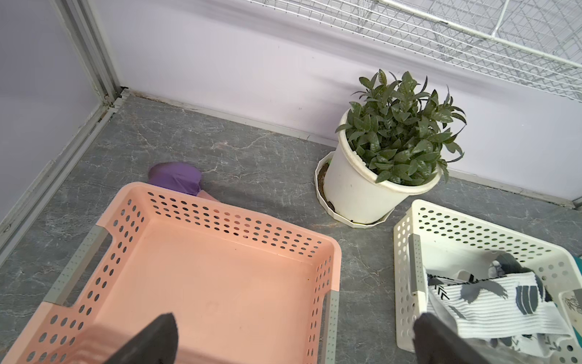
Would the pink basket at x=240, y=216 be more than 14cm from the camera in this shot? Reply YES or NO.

YES

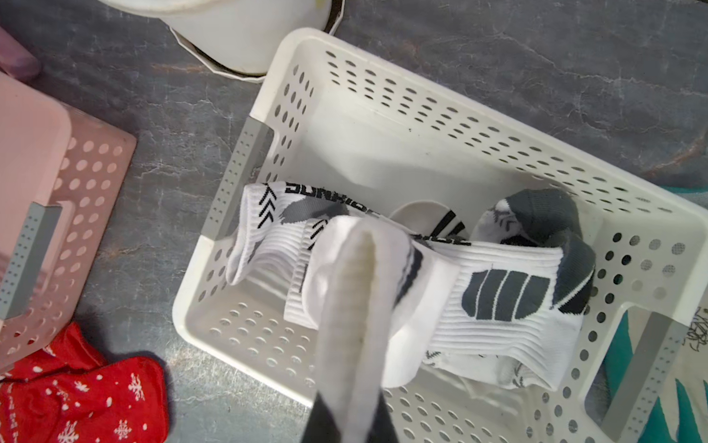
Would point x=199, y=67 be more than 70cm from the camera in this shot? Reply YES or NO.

NO

